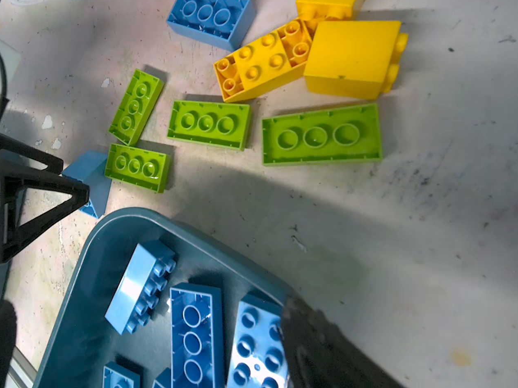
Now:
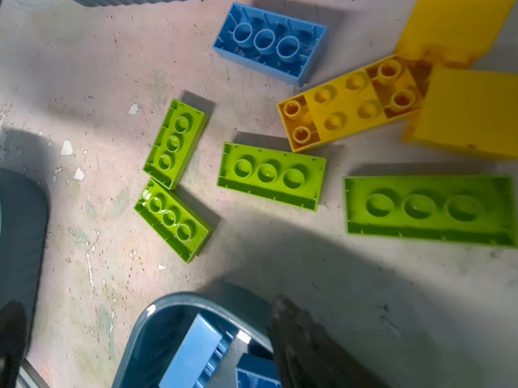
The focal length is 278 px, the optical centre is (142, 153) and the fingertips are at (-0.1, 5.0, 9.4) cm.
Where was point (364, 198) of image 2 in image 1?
[277, 135]
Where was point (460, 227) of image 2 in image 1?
[344, 150]
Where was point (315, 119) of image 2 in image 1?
[240, 73]
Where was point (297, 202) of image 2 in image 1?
[227, 143]
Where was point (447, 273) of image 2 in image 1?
[339, 193]
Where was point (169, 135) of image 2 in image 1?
[132, 100]
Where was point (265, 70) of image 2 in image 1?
[207, 39]
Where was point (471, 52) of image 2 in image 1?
[343, 8]
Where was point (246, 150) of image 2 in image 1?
[191, 106]
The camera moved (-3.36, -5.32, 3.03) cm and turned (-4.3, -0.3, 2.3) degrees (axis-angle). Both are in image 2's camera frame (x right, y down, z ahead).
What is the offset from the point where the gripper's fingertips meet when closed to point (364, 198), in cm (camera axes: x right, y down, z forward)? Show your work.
Same point in image 1: (277, 135)
Lens distortion: small
Without the rotation = (277, 135) rotated by (4.3, 0.3, -2.3) degrees = (279, 108)
Shift in y = 108 - 198 = -90 px
Pixels from centre = 108 - 153 = -45 px
Depth = (focal length * move down - pixels from centre * move ahead) / shift = (278 * (-5.32) - (-45) * 3.03) / (-90) = (-1478.96 - (-136.35)) / (-90) = -1342.61 / (-90) = 14.9 cm
Right of the camera ~ 11.9 cm
Down from the camera ~ 2.2 cm
Offset = (right, down, depth) - fingertips = (11.9, 2.2, 14.9) - (-0.1, 5.0, 9.4) = (12.0, -2.8, 5.5) cm
If I closed now, would that point be between the fingertips? no
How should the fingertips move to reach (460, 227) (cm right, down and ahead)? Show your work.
Same point in image 1: (344, 150)
Lens distortion: small
Without the rotation = (344, 150) rotated by (4.3, 0.3, -2.3) degrees = (346, 121)
Shift in x = 346 - 460 = -114 px
Pixels from centre = 346 - 142 = 204 px
Depth = (focal length * move right - pixels from centre * move ahead) / shift = (278 * (-3.36) - 204 * 3.03) / (-114) = (-934.08 - 618.12) / (-114) = -1552.2 / (-114) = 13.6 cm
Right of the camera ~ 15.6 cm
Down from the camera ~ 3.4 cm
Offset = (right, down, depth) - fingertips = (15.6, 3.4, 13.6) - (-0.1, 5.0, 9.4) = (15.7, -1.6, 4.2) cm
If I closed now, would that point be between the fingertips? no
